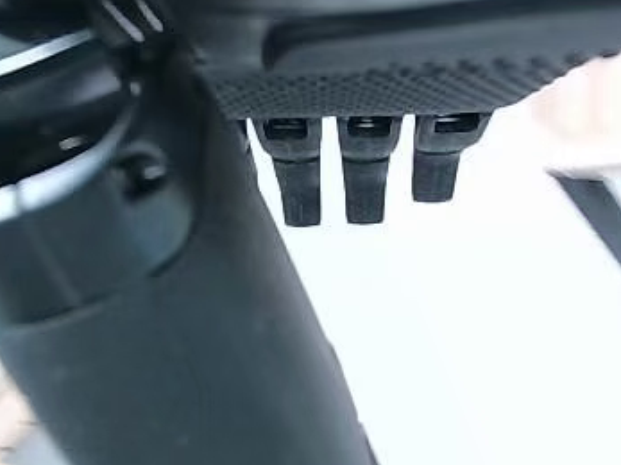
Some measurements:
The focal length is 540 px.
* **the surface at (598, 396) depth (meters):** 0.642
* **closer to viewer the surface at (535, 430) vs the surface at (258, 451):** surface at (258, 451)
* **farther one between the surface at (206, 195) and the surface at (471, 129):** surface at (471, 129)
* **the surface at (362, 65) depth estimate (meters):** 0.062
